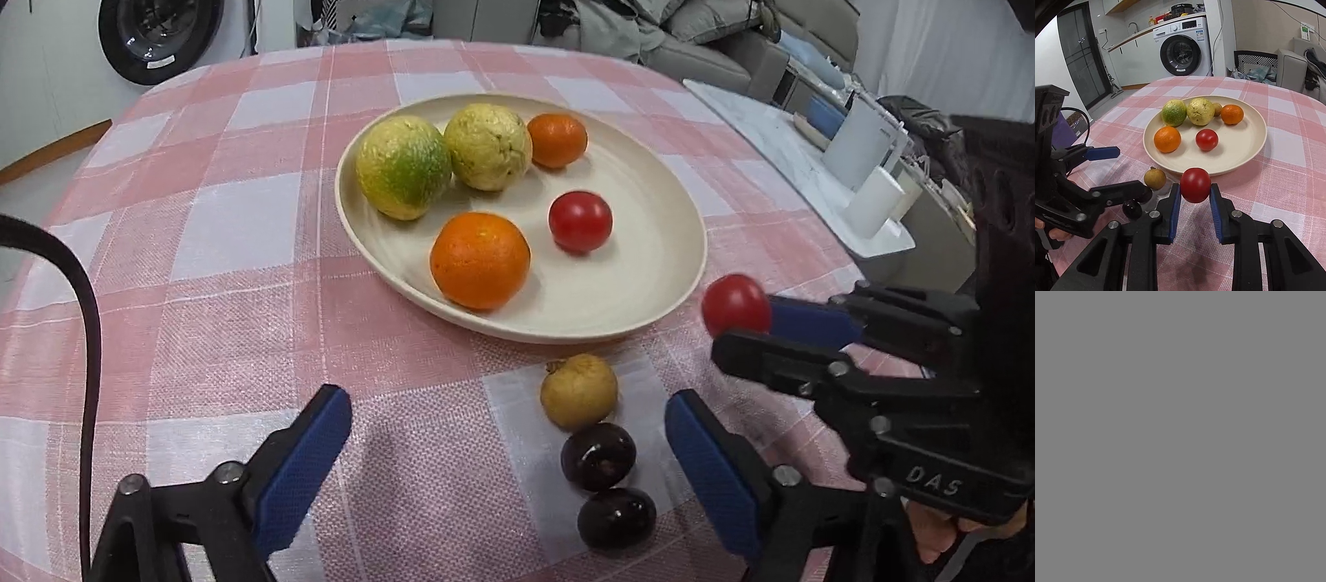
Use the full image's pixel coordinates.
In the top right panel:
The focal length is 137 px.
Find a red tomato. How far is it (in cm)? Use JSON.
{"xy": [1195, 185], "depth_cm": 10.8}
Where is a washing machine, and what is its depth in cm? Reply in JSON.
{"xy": [1181, 51], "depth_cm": 125.5}
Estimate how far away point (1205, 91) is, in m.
0.355
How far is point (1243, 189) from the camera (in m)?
0.154
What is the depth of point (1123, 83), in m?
1.927
